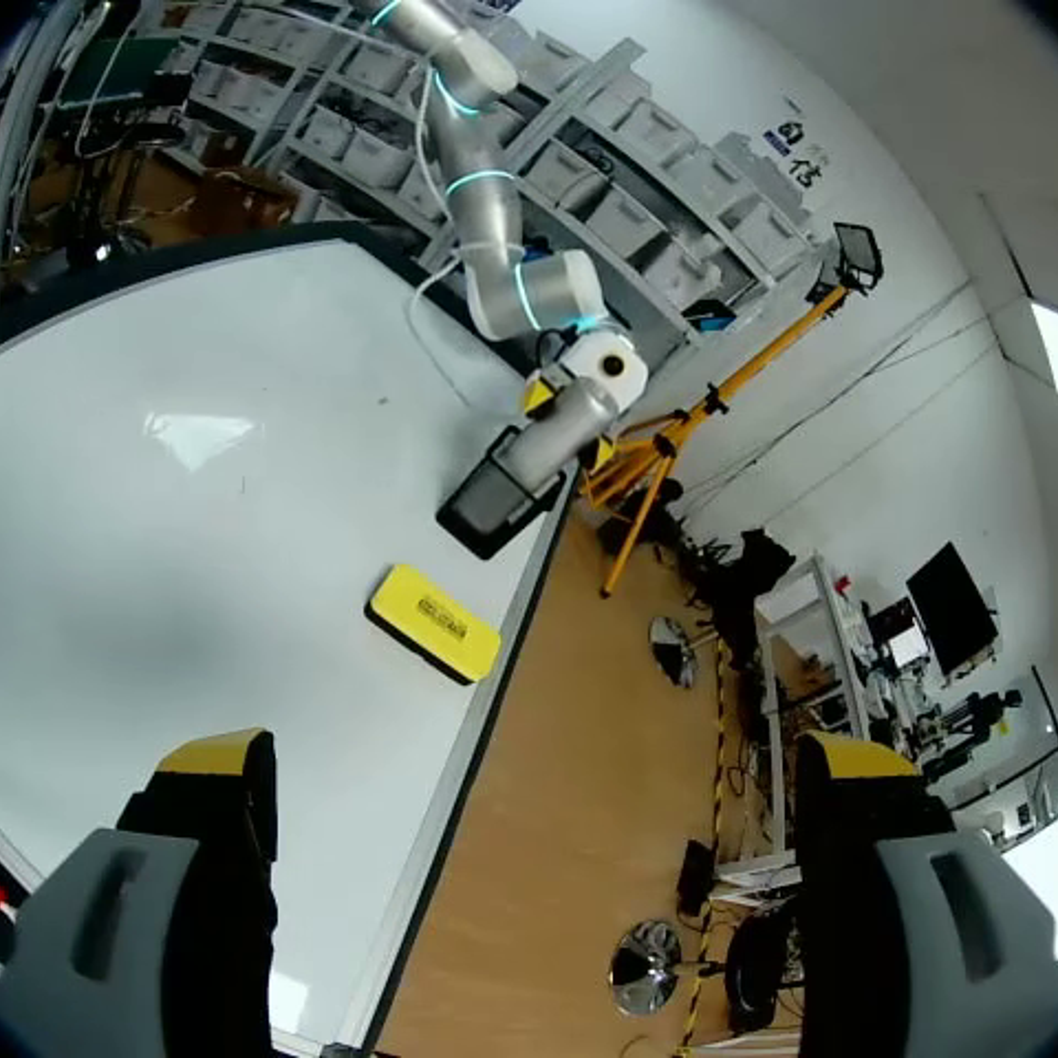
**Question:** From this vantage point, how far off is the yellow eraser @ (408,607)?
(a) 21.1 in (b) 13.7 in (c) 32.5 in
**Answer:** b

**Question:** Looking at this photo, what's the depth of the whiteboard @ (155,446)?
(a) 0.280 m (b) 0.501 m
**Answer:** a

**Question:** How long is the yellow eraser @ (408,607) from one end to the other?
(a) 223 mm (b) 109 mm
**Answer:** b

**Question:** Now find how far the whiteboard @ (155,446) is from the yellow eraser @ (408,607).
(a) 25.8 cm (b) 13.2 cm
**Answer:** a

